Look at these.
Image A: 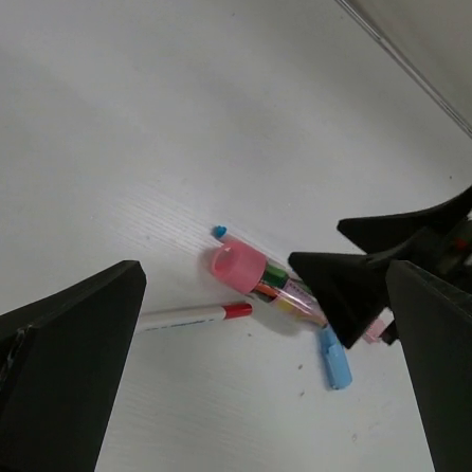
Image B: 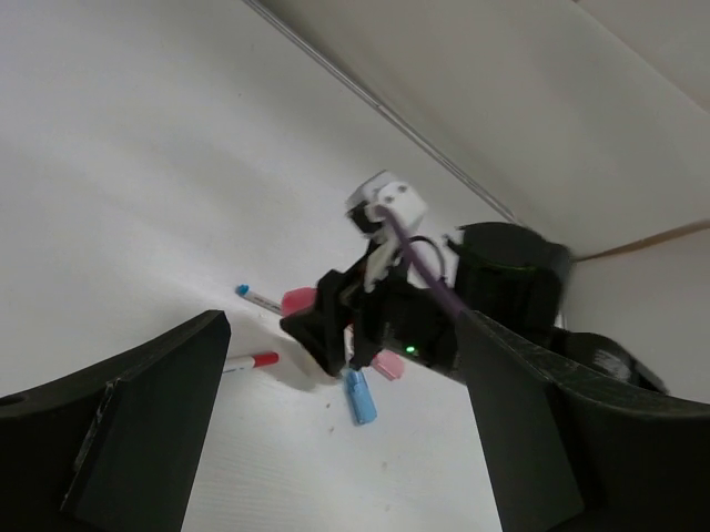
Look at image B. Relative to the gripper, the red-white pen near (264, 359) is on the left.
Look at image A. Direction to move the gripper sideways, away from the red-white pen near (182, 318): right.
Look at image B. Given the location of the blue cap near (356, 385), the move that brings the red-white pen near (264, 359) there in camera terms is 0.10 m to the right, 0.04 m down and 0.06 m forward.
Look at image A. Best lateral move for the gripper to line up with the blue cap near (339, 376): right.
